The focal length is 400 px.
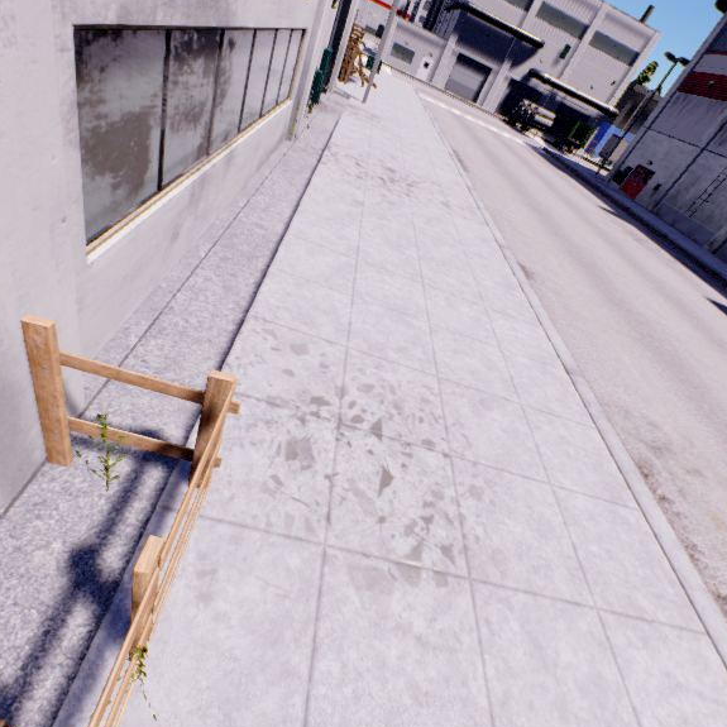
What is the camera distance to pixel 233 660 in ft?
7.82

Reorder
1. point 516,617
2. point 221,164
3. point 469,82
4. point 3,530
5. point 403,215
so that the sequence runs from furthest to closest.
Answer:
point 469,82 > point 403,215 > point 221,164 > point 516,617 > point 3,530

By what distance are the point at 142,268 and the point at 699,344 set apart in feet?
45.9

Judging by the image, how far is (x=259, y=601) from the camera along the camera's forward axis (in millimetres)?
2658

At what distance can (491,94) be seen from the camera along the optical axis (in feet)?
186

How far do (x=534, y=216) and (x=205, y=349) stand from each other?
15.8 m

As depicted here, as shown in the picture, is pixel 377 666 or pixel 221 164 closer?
pixel 377 666

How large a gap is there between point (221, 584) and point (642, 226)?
32076 millimetres

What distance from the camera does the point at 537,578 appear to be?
11.9 ft

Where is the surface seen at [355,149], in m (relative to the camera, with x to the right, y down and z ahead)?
(-0.26, -6.70, 12.63)

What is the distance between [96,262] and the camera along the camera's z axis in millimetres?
3127

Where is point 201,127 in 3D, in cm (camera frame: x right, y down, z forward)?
(-196, -285, 480)

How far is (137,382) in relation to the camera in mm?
2445

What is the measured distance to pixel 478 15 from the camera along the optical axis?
50.8 metres

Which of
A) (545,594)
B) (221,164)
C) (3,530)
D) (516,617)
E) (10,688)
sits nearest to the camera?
(10,688)

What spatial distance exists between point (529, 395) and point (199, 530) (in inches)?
183

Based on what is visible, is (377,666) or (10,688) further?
(377,666)

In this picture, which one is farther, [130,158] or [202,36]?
[202,36]

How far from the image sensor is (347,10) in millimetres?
16716

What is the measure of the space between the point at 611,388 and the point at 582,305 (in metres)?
3.63

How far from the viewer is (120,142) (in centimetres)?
316

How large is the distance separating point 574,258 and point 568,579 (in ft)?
41.1

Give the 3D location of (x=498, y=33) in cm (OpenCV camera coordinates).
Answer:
(1747, -4282, 5268)
